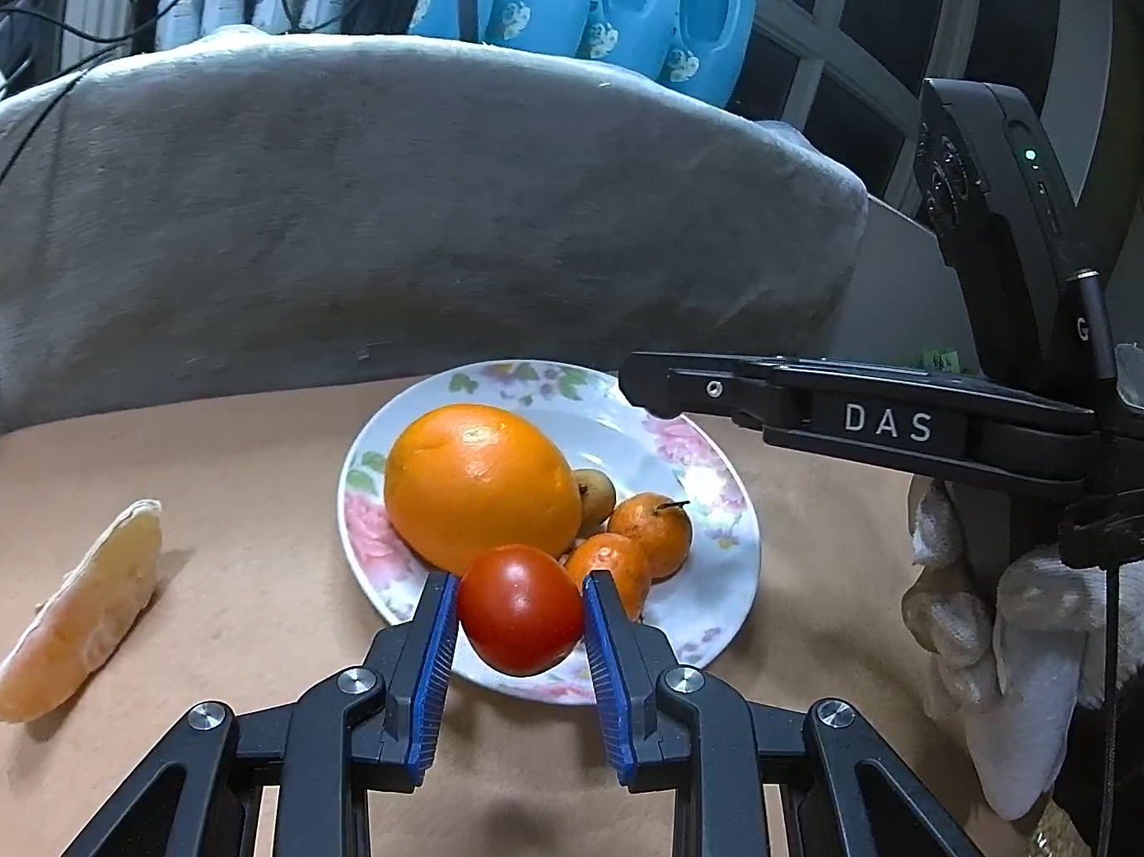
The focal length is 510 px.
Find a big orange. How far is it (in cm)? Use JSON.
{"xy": [473, 477], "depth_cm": 16.4}
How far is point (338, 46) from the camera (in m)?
0.151
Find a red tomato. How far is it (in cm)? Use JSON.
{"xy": [519, 603], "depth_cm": 10.8}
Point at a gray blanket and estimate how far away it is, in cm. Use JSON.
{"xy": [235, 213], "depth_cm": 18.4}
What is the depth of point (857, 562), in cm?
24.2
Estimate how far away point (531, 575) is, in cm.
11.3
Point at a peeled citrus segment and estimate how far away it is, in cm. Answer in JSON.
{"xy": [98, 589], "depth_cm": 13.0}
